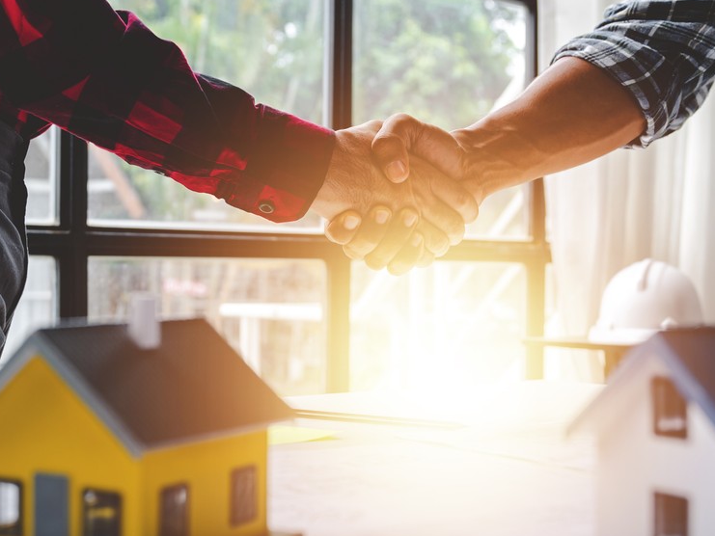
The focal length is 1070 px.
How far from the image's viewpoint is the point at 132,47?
1047 mm

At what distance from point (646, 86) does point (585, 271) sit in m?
1.48

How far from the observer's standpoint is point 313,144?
47.7 inches

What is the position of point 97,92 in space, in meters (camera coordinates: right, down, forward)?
(-0.25, -0.17, 1.05)

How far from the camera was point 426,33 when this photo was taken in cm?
291

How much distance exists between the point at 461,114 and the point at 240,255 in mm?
829

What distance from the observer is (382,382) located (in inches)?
111

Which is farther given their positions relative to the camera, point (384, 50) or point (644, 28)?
point (384, 50)

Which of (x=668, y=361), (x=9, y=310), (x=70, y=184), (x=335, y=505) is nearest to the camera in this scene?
(x=668, y=361)

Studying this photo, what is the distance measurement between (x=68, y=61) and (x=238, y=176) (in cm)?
23

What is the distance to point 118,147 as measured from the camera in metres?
1.11

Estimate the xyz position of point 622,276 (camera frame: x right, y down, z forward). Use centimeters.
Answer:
(59, 2, 240)

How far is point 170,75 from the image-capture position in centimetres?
107

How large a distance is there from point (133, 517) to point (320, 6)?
2.43 meters

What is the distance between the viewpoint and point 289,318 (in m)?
2.66

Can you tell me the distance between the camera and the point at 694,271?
2715 millimetres

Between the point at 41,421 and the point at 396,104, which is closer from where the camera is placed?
the point at 41,421

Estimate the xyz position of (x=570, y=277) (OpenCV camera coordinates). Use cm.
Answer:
(55, 3, 280)

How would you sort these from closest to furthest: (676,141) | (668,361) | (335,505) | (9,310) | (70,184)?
1. (668,361)
2. (335,505)
3. (9,310)
4. (70,184)
5. (676,141)

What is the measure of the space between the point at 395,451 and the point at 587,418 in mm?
361

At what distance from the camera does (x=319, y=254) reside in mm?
2677

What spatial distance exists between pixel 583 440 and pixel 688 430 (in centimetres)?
44
